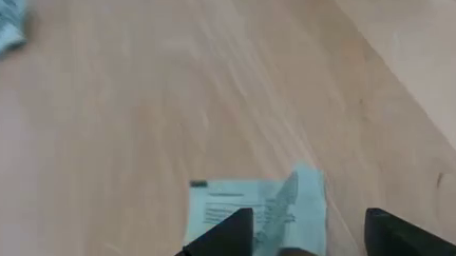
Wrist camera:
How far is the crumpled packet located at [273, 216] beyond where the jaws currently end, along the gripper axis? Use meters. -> About 0.007 meters
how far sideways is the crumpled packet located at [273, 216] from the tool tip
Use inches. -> Left: 0.4 inches
